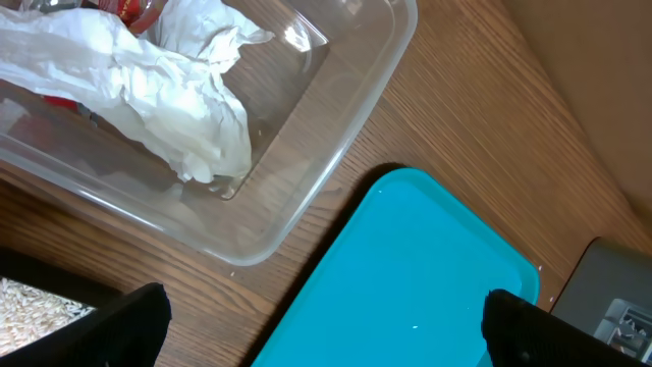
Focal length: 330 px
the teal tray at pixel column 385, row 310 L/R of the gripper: right
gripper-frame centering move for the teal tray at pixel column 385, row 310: 63 mm to the right; 199 mm down
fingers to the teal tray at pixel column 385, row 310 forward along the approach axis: 183 mm
